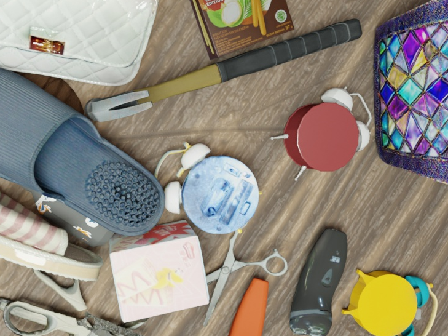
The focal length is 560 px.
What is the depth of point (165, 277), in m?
0.586
